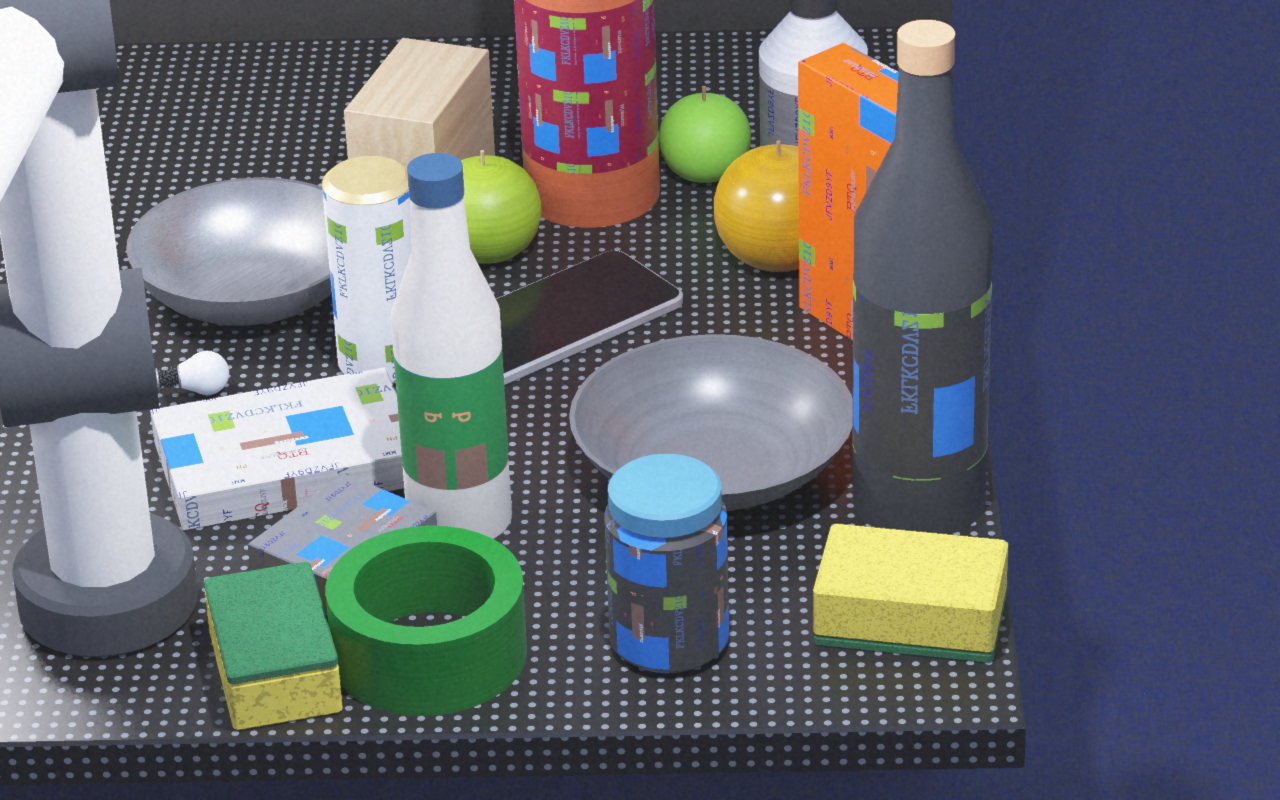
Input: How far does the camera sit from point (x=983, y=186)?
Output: Roughly 3.71 meters.
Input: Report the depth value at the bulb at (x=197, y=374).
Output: Roughly 2.20 meters.
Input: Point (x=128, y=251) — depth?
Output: Roughly 2.28 meters.
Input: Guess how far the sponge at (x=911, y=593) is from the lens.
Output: Roughly 1.97 meters.
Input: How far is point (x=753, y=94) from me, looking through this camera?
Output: Roughly 2.50 meters.
